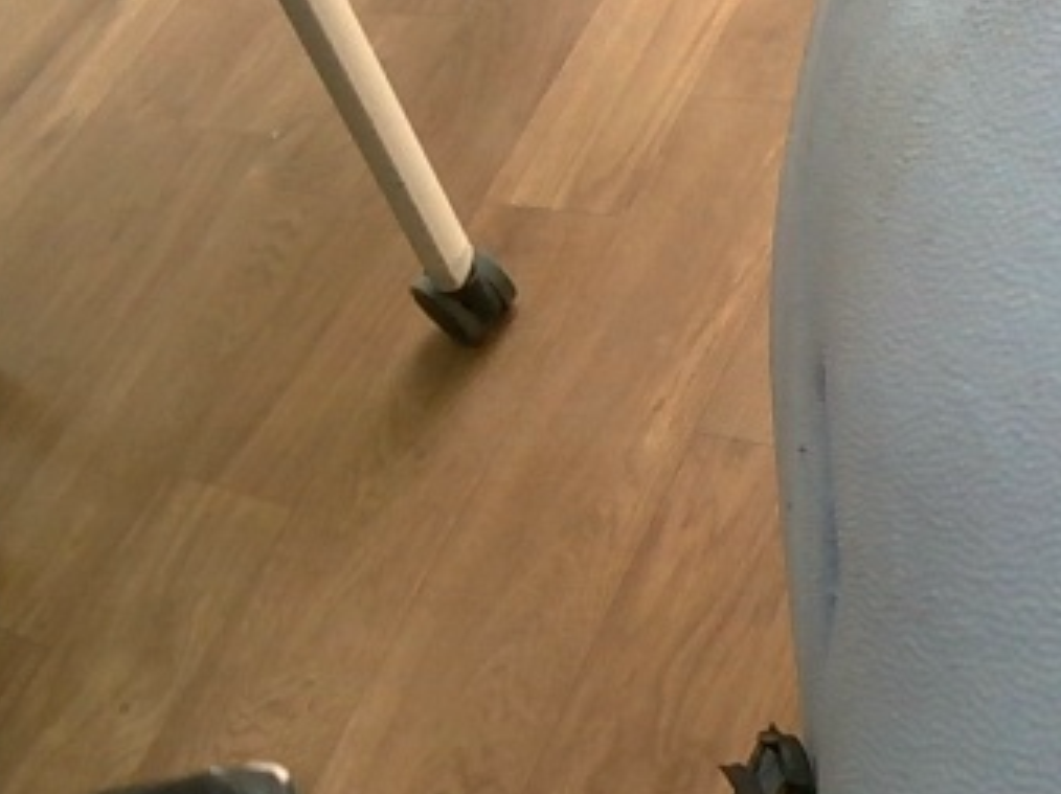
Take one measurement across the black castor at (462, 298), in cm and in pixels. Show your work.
Physical size ≈ 4.8 cm
Endpoints: (437, 324), (497, 264)
Size in pixels = √((497 − 437)² + (324 − 264)²) = 85 px
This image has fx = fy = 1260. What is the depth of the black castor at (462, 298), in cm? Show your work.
Depth = focal length × physical size ÷ size in pixels = 1260 × 4.8 ÷ 85 = 71.2 cm
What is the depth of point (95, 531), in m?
0.74
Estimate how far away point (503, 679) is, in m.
0.61
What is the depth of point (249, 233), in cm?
84.6
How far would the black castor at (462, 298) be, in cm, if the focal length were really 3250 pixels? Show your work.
Depth = focal length × physical size ÷ size in pixels = 3250 × 4.8 ÷ 85 = 183.5 cm
